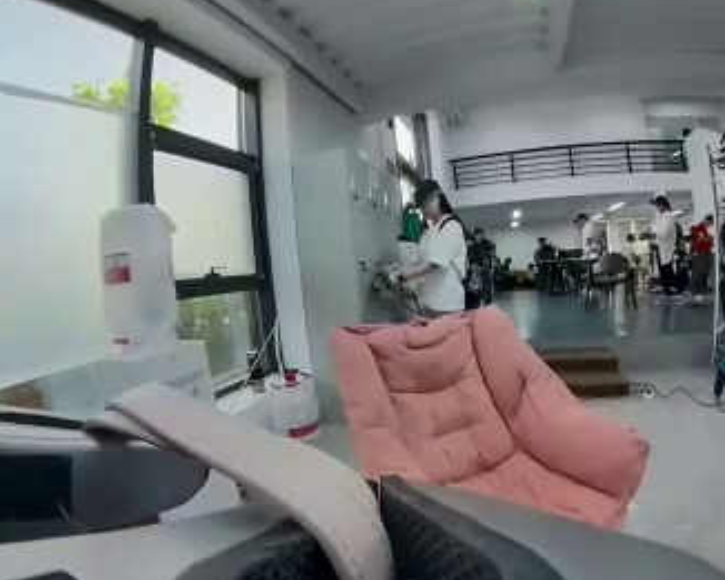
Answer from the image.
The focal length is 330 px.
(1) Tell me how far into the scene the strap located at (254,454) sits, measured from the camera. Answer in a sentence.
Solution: The depth of the strap located at (254,454) is 0.09 m.
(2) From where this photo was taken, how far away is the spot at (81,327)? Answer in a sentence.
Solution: The camera is separated from the spot at (81,327) by 1.38 m.
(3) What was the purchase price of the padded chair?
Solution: The photo cannot show its price.
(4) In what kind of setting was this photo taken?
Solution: It was taken in a large, bright indoor space with windows and an upper level with a railing.
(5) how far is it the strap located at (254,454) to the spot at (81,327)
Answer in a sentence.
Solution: As the crow flies, the strap located at (254,454) to the spot at (81,327) is 1.87 m.
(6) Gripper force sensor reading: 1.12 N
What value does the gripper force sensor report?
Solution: It reports 1.12 N.
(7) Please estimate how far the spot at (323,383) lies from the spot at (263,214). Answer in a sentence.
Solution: In the real scene, the spot at (323,383) and the spot at (263,214) are separated by 1.29 m, point to point.
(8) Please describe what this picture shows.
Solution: A pink cushioned chair stands near a window in a large room, with a person in a white shirt and dark cap behind it and other people in the background.
